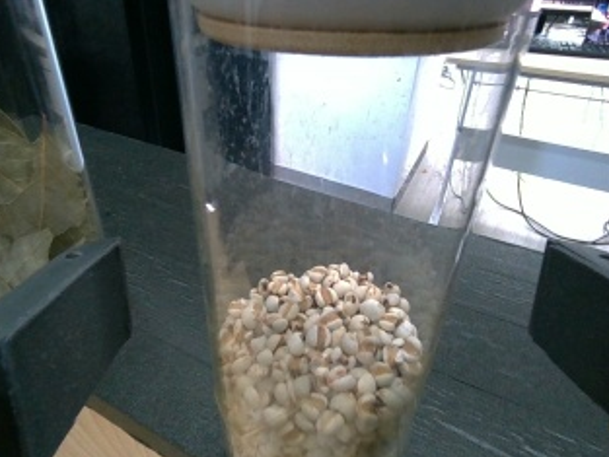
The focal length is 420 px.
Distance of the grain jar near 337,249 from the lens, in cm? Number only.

7.9

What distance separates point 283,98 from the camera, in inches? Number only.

2.5

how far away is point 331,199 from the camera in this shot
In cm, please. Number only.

7.3

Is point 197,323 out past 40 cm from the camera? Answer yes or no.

No

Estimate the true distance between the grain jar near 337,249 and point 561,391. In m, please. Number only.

0.153

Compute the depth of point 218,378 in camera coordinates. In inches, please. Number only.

4.7

